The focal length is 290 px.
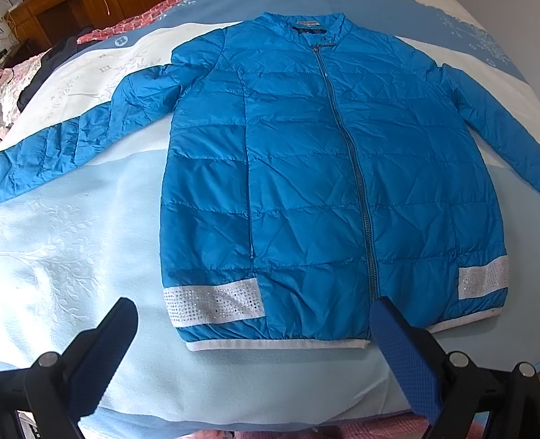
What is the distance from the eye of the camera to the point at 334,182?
0.981ft

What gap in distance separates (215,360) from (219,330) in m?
0.040

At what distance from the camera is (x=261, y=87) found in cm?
36.9

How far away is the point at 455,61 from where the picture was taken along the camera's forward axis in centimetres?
47.1

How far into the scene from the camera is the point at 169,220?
11.04 inches

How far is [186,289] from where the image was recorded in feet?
0.828

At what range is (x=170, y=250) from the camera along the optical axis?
0.267m

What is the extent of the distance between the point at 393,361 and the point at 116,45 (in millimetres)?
712

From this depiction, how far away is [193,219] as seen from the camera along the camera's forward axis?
0.284 metres

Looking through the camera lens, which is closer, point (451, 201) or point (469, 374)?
point (469, 374)

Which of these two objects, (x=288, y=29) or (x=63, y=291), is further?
(x=288, y=29)

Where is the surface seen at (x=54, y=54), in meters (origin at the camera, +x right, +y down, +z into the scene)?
(-0.959, -0.759, 0.856)

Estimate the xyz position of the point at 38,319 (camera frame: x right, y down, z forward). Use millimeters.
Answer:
(-296, 129, 261)

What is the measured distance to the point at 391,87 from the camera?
38.0cm

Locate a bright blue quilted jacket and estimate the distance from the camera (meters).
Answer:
(312,178), 0.302 meters

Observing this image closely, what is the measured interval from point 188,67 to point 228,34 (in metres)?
0.123

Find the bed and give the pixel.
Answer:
(34, 271)

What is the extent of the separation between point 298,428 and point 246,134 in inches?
13.17
